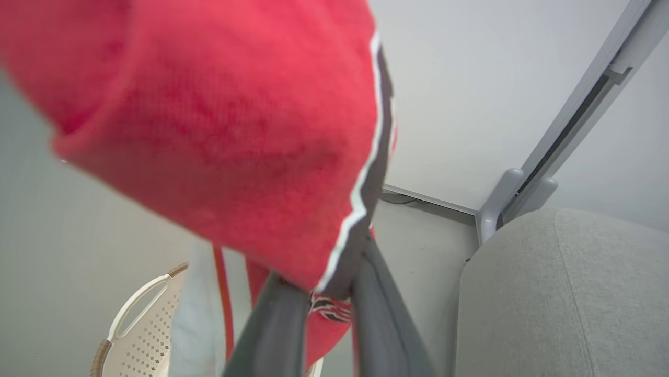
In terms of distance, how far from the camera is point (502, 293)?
1.143ft

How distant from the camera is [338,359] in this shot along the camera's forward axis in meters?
0.491

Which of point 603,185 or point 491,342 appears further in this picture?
point 603,185

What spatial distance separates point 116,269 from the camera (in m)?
0.586

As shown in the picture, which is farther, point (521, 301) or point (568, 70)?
point (568, 70)

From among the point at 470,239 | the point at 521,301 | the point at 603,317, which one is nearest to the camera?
the point at 603,317

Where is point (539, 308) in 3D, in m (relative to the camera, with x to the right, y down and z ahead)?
(0.237, 0.139, 0.280)

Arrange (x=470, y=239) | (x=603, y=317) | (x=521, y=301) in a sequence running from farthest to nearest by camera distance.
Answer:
(x=470, y=239) > (x=521, y=301) > (x=603, y=317)

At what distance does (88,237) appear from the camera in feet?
2.094

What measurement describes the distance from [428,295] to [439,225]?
23.8 centimetres

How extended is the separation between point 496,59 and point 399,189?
1.317 feet

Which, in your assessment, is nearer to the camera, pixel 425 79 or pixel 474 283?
pixel 474 283

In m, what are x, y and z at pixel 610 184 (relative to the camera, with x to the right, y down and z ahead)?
(0.637, -0.006, 0.550)

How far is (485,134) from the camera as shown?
589mm

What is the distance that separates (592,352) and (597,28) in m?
0.516

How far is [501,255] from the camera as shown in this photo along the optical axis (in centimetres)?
39.4

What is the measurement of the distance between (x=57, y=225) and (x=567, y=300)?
107.4 cm

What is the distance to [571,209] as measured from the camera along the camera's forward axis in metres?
0.379

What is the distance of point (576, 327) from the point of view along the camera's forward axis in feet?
0.789

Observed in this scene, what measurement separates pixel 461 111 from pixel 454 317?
470mm

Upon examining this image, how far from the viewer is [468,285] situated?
0.458 metres

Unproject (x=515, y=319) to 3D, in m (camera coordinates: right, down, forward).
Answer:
(0.223, 0.161, 0.300)

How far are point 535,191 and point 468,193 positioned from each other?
0.505 ft
